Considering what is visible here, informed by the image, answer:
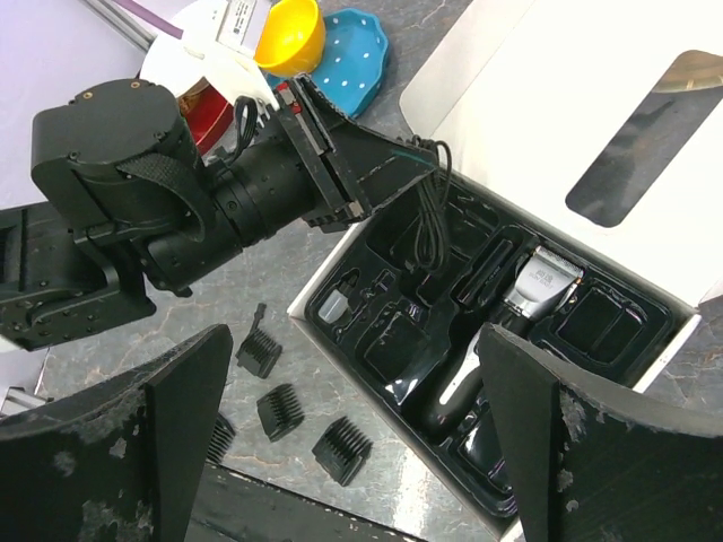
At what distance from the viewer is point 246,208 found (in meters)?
0.265

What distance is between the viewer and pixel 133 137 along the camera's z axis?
0.191m

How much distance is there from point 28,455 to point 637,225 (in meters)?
0.363

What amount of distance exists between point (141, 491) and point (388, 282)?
333 mm

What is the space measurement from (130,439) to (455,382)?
308 mm

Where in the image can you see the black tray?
[390, 339]

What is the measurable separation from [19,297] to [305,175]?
6.59 inches

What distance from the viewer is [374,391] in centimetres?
38.4

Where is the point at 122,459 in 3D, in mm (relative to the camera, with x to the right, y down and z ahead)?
(-44, 35, 82)

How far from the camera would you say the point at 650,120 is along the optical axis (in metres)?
0.337

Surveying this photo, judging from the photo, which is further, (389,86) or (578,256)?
(389,86)

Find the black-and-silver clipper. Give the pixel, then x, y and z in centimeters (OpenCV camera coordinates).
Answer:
(540,283), at (14.6, 0.9, 35.6)

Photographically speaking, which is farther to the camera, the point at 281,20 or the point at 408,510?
the point at 281,20

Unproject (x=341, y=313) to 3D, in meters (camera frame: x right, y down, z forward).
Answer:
(-0.017, 0.039, 0.427)

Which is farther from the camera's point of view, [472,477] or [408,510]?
[408,510]

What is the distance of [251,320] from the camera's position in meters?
0.545

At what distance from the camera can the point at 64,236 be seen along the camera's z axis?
245mm

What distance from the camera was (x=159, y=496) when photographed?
0.097m

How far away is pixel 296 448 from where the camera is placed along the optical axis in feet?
1.520
